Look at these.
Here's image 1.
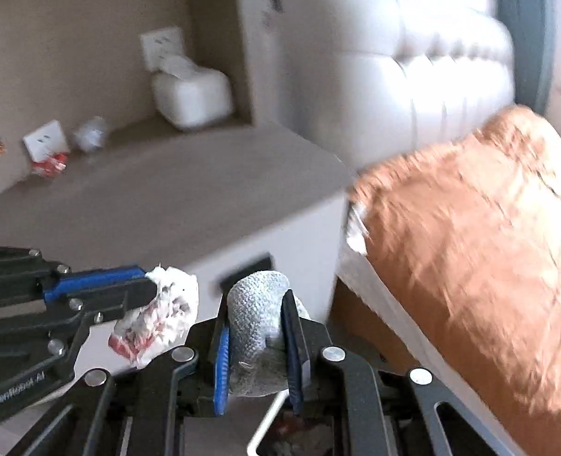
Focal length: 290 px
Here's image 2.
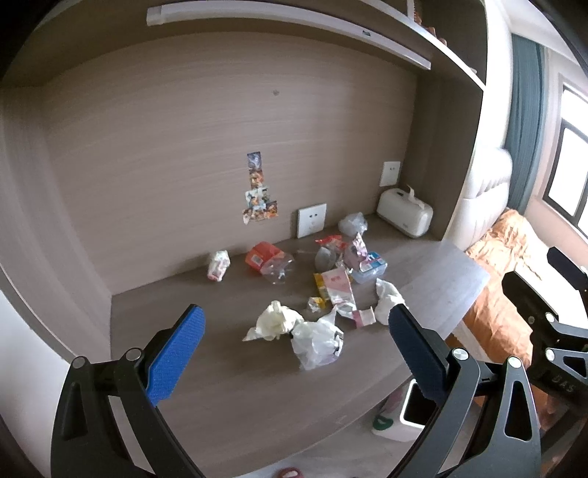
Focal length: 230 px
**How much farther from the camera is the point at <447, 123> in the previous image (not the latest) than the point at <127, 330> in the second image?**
0.454 m

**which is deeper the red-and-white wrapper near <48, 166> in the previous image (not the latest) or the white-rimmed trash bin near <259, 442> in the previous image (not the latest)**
the white-rimmed trash bin

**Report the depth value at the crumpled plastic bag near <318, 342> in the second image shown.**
0.313 m

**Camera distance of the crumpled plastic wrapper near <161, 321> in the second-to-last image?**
0.150 m

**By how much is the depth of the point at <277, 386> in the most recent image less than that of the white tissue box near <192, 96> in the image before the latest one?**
0.111 m

